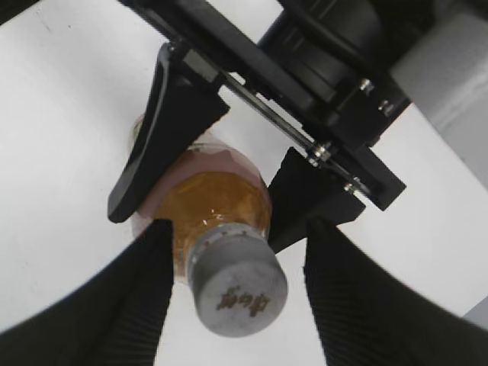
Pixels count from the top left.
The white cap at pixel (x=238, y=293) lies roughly 1.4 cm from the fingertips.
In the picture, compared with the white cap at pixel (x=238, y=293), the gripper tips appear higher.
